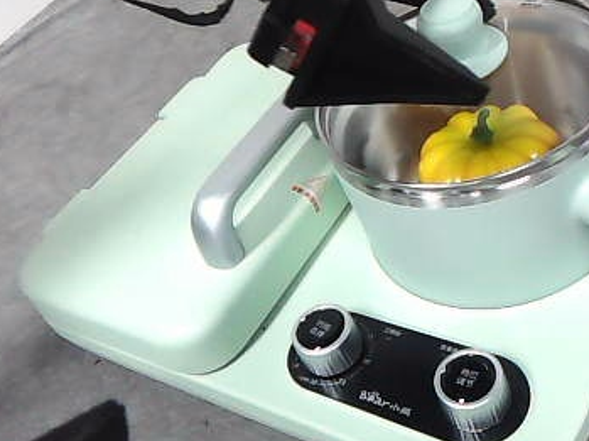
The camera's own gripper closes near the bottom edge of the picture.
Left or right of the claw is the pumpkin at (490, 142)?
right
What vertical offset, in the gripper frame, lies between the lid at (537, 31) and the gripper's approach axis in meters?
0.030 up
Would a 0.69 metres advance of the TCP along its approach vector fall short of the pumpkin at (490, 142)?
nope
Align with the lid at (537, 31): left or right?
right
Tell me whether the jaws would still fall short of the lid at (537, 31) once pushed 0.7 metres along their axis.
nope
